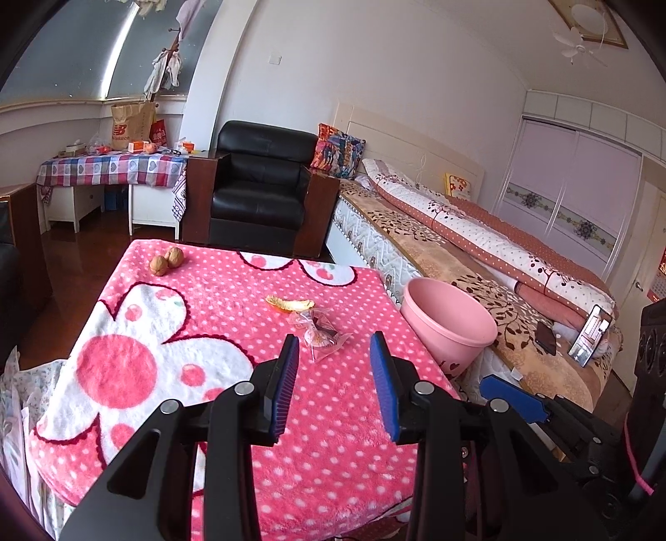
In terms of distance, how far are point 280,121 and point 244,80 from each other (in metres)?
0.48

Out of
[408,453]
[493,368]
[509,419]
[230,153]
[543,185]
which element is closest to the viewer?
[509,419]

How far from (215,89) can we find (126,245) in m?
1.30

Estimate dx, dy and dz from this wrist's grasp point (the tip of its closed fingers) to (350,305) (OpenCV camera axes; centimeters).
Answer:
(2.9, 2.1, 32.1)

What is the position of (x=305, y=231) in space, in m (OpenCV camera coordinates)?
(-0.177, -0.265, 1.553)

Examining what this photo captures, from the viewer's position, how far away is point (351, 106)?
1750 millimetres

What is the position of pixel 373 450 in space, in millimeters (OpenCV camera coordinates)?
(40, 181, 215)

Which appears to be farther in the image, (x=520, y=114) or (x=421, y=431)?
(x=520, y=114)

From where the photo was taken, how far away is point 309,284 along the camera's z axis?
18.65 inches

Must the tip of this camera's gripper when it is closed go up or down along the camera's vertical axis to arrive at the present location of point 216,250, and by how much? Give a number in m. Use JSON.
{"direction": "up", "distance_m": 0.081}

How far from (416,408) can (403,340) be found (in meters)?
0.34

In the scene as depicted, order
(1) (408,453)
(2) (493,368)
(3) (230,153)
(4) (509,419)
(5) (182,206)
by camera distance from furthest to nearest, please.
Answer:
1. (3) (230,153)
2. (5) (182,206)
3. (2) (493,368)
4. (1) (408,453)
5. (4) (509,419)

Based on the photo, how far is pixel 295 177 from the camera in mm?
1736

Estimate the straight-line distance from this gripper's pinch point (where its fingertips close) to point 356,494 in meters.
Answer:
0.16

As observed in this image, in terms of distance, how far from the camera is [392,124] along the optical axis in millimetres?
1898

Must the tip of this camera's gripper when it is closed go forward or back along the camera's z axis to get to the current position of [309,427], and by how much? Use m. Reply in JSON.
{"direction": "forward", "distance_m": 0.096}

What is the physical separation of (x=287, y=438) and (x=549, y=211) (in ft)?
10.36

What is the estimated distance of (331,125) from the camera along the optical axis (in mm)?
1820

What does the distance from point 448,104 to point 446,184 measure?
33.91 inches

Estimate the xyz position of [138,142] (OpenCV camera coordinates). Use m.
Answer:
(-1.310, -0.879, 1.168)

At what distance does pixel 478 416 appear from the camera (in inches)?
2.60

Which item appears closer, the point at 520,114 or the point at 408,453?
the point at 408,453

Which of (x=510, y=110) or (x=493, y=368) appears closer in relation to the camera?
(x=493, y=368)

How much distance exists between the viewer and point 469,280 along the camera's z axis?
27.28 inches

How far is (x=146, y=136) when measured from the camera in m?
1.29

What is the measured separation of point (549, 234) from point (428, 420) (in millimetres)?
3092

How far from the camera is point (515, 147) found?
7.786 ft
